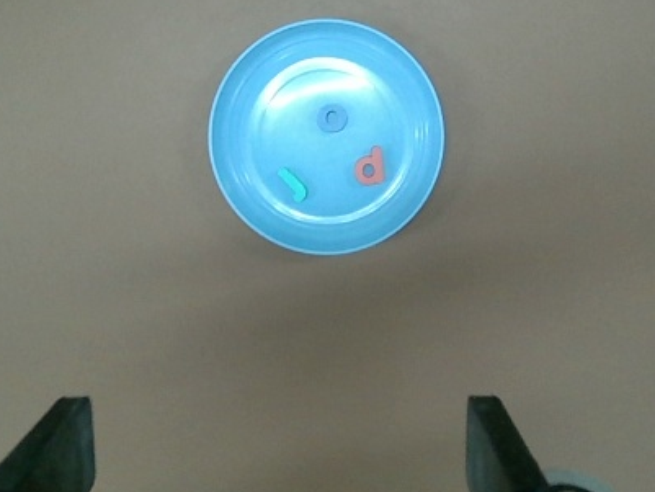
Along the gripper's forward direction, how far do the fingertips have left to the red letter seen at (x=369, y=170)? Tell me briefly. Roughly 39 cm.
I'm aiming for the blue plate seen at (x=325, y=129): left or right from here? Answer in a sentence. That's right.
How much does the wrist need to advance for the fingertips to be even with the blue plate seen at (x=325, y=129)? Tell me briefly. 39 cm or so.
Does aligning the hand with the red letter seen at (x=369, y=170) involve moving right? yes
